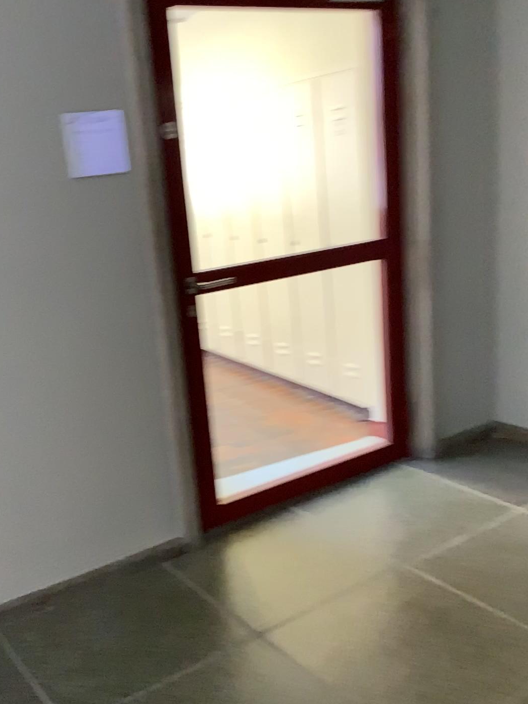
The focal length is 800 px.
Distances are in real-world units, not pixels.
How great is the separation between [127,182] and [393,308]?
161 cm

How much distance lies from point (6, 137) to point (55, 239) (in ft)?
1.19

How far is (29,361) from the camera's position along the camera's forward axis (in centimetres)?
275

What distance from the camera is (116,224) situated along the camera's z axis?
2.85 m

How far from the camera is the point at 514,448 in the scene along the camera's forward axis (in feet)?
13.2

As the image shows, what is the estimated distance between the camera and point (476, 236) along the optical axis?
12.9 ft

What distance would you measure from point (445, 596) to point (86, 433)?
1392mm

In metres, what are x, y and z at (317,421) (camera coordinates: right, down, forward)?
(0.29, 0.38, 4.43)

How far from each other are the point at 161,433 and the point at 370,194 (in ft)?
5.09

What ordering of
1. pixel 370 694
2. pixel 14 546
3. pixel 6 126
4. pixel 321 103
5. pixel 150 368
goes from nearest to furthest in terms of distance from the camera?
pixel 370 694
pixel 6 126
pixel 14 546
pixel 150 368
pixel 321 103

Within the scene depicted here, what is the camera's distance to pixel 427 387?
389cm

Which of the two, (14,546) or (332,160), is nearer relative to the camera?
(14,546)

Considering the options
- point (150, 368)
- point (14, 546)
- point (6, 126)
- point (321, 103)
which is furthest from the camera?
point (321, 103)

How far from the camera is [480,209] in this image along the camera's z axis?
3900 millimetres

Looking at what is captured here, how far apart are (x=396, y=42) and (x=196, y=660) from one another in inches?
106

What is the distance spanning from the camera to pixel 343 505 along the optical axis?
354cm

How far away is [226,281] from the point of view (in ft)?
11.2

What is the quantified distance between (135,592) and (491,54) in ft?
9.22

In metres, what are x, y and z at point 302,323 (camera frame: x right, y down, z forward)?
(0.23, -0.18, 4.95)

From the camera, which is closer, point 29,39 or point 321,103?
point 29,39

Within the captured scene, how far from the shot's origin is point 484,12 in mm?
3582

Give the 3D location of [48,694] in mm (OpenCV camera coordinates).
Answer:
(-649, 1031, 2374)

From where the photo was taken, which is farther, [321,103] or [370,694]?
[321,103]
